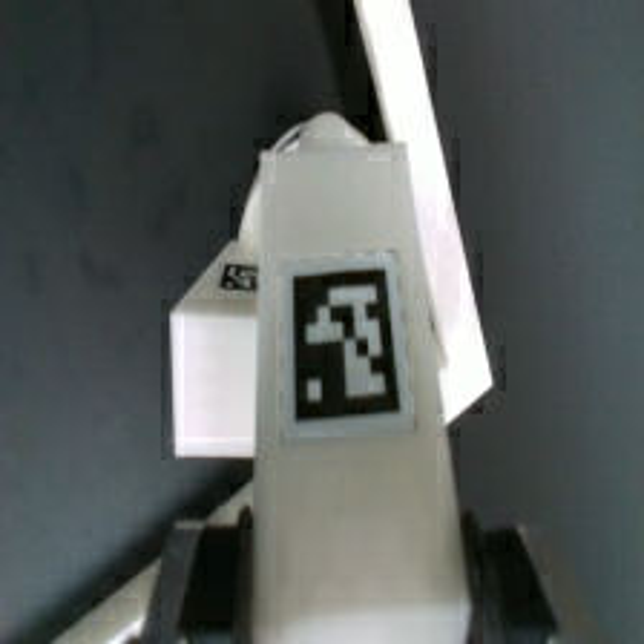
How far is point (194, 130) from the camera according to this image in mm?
249

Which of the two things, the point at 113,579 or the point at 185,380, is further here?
the point at 113,579

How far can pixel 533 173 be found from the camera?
0.267 meters

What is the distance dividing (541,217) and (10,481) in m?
0.341

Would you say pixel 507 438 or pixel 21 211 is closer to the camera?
pixel 21 211

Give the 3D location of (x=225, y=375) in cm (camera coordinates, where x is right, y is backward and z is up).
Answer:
(-4.0, -17.9, -1.3)

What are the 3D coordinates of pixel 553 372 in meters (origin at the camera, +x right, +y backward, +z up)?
(0.146, -0.294, -0.020)

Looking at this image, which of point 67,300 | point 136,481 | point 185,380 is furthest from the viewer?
point 136,481

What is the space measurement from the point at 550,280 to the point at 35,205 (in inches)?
11.88

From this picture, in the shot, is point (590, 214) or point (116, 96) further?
point (590, 214)

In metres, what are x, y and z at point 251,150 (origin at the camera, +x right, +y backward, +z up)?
(-0.042, -0.254, 0.052)

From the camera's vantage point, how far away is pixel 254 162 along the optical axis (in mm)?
255

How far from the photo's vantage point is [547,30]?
0.252 metres

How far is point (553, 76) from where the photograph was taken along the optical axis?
25.7 cm

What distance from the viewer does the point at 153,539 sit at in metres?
0.301

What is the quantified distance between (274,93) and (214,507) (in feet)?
0.508

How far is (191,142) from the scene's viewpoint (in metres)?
0.251

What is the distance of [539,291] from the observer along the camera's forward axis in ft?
0.926

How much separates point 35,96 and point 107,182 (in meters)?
0.042

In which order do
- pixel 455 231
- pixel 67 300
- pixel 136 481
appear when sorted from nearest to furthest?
pixel 455 231
pixel 67 300
pixel 136 481

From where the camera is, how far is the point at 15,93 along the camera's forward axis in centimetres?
24.0

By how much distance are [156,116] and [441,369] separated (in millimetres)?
175
